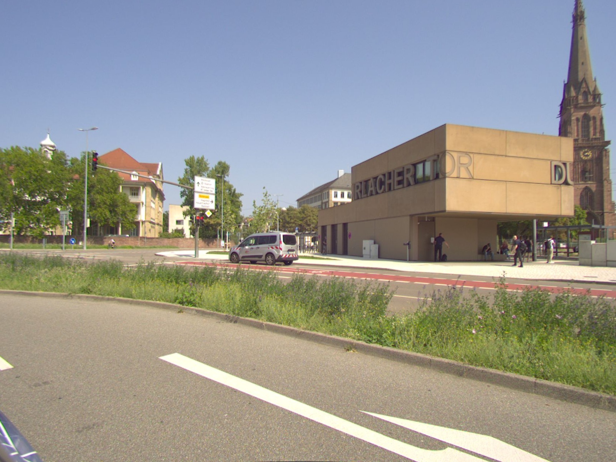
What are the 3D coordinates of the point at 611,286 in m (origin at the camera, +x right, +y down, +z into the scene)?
(10.47, 1.86, 13.40)

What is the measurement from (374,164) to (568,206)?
1263cm

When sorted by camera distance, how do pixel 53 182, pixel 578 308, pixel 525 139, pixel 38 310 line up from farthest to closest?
pixel 53 182 → pixel 525 139 → pixel 38 310 → pixel 578 308

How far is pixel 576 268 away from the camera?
70.3ft

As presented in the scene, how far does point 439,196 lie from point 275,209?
51.0ft

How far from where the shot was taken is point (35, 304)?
8682 mm

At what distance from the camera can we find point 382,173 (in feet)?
91.0

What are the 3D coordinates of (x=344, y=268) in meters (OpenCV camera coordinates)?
(1.98, 1.98, 20.79)

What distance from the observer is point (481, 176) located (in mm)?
21607

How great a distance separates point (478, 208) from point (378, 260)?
26.7 feet

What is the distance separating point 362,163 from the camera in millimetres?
30908

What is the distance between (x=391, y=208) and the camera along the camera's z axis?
1041 inches

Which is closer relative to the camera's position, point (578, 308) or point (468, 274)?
point (578, 308)

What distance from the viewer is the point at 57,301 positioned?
9032 millimetres

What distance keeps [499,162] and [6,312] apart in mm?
22875

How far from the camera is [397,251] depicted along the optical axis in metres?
25.8

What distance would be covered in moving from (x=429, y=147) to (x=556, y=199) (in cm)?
832

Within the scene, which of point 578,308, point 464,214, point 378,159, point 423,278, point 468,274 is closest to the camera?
point 578,308

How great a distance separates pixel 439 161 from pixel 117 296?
18.5m

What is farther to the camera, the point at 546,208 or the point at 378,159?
the point at 378,159

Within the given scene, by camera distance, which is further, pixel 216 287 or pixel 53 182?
pixel 53 182

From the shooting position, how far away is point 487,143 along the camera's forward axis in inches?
856

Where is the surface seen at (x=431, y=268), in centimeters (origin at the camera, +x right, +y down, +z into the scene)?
(660, 195, 2074)
